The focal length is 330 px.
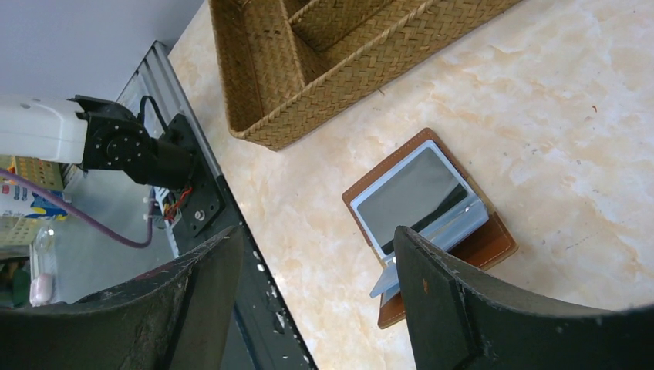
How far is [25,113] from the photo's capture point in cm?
30.7

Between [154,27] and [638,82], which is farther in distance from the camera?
[154,27]

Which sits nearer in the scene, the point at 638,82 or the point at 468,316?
the point at 468,316

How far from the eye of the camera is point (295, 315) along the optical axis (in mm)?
339

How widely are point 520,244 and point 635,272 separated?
6.3cm

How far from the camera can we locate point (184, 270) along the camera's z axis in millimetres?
91

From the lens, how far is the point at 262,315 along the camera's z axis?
36.1 centimetres

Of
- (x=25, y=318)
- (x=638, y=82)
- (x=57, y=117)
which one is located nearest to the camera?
(x=25, y=318)

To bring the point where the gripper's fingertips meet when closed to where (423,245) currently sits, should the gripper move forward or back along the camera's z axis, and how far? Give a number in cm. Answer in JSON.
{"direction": "back", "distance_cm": 3.3}

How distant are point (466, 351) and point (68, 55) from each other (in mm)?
737

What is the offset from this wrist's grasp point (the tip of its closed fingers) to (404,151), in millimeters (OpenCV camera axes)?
(73, -52, 149)

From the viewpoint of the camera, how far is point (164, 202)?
0.507 m

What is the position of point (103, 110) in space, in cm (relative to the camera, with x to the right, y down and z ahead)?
(-24.9, -8.5, 36.8)

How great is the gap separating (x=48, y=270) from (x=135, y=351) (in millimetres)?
855

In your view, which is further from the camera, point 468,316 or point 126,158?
point 126,158

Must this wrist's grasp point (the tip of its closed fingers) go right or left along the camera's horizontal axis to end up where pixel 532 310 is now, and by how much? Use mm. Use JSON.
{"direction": "right", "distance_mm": 42}

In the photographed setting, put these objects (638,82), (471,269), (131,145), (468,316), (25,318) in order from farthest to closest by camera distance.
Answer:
(131,145), (638,82), (471,269), (468,316), (25,318)

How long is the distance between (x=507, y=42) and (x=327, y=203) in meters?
0.212

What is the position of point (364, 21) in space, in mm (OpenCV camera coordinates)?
(39, -175, 352)

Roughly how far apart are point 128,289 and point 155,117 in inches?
22.10

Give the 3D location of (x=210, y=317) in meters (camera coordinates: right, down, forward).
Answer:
(-0.037, 0.041, 0.105)

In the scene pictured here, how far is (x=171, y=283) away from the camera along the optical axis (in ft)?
0.273

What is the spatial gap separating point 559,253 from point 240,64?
392 millimetres

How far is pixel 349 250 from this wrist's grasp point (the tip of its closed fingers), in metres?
0.175

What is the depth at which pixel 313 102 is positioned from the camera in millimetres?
319

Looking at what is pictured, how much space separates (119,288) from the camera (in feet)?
0.265

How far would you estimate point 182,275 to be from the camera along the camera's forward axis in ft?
0.289
